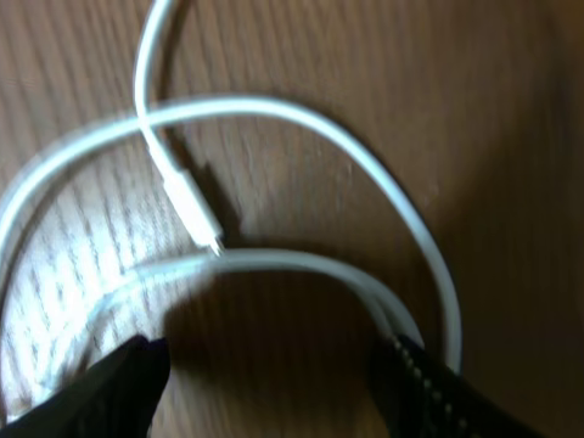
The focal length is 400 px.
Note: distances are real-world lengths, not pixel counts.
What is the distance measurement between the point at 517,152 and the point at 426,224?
0.027 metres

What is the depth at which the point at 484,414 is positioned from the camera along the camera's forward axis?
0.062 m

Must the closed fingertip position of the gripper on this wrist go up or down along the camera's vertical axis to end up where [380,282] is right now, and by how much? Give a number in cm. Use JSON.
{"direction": "up", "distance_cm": 1.8}

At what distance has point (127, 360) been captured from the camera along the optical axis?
3.10 inches

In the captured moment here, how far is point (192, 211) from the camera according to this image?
94 millimetres

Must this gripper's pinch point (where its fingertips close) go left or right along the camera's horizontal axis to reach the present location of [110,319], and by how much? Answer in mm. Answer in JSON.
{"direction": "left", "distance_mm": 42}

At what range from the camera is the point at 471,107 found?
0.094 m

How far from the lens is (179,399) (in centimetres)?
10.3

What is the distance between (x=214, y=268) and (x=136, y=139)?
0.037 meters

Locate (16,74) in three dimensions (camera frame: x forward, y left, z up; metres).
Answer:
(0.093, 0.068, 0.035)

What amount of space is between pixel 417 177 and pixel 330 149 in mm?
22

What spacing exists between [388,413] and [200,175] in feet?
0.240

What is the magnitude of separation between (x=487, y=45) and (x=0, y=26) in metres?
0.116

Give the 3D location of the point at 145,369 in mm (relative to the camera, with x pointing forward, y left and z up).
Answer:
(88, 34, -34)

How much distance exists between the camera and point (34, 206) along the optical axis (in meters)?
0.097

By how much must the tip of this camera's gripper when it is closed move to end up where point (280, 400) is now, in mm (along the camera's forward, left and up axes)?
(8, -3, -14)

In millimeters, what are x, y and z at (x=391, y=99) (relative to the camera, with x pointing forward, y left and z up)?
(94, -23, 28)

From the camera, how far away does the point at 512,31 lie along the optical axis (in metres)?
0.092

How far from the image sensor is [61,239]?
0.321 feet

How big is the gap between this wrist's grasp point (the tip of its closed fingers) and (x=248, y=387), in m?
0.014

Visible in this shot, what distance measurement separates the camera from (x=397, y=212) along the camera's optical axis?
9.7 centimetres

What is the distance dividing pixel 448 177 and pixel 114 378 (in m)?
0.085
